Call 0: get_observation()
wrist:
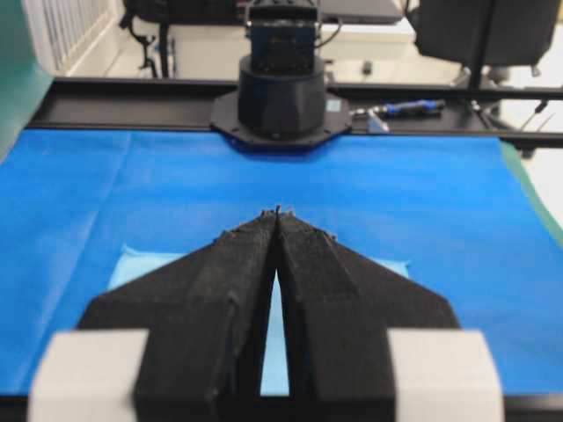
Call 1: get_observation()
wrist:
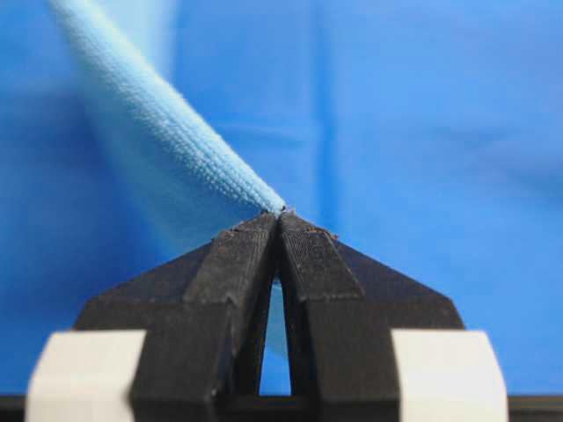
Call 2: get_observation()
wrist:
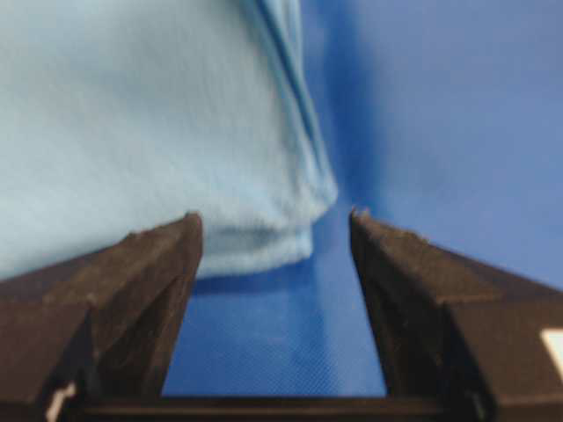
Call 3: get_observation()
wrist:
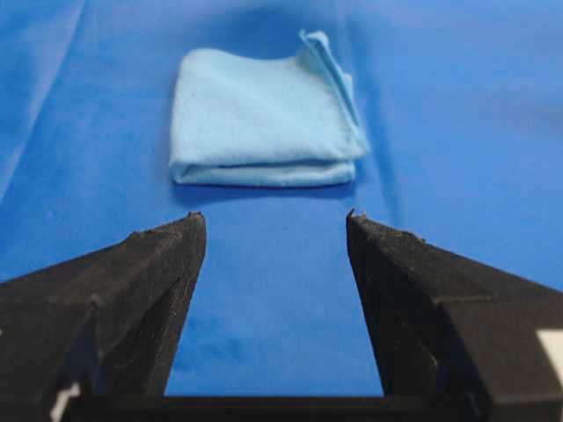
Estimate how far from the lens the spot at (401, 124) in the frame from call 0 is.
I'd say 881 millimeters.
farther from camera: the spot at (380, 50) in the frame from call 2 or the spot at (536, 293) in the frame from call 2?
It's the spot at (380, 50) in the frame from call 2.
